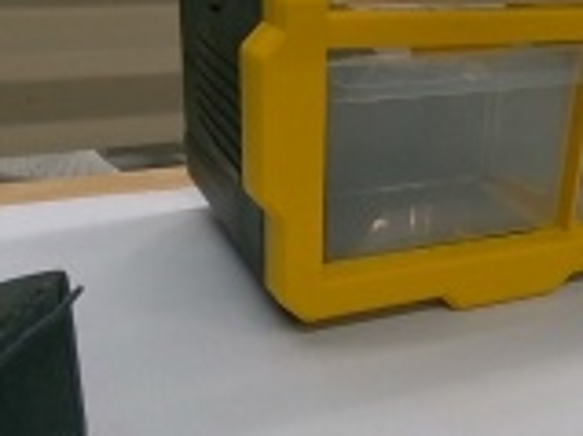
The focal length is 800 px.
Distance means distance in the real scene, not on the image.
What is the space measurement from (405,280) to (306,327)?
43mm

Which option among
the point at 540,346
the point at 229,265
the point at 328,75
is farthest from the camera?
the point at 229,265

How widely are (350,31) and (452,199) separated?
9.1cm

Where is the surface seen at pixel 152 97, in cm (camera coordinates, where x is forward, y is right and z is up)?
(152.8, -25.6, 22.5)

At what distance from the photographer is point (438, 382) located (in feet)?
0.91

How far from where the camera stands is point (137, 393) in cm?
27.5

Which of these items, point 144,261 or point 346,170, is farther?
point 144,261

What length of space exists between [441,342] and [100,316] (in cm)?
13.6

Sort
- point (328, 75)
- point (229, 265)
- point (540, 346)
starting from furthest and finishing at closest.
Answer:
point (229, 265) > point (540, 346) > point (328, 75)

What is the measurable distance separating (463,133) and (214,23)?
11.0cm

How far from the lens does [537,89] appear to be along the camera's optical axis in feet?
1.03

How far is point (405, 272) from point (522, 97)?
85 millimetres

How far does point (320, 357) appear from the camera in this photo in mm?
294

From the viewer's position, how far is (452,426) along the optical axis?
254 mm

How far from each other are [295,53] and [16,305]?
18.4 cm

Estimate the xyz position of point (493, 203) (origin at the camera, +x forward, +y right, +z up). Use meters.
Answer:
(0.329, 0.085, 0.006)

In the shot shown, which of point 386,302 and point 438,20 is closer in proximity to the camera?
point 438,20

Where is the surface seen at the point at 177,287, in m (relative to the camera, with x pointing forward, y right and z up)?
(0.347, -0.048, -0.030)

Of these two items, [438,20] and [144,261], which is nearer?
[438,20]

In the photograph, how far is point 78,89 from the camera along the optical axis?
58.19 inches

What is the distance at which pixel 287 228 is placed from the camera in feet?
0.93

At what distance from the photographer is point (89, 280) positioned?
355 mm

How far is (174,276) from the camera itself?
35.7cm
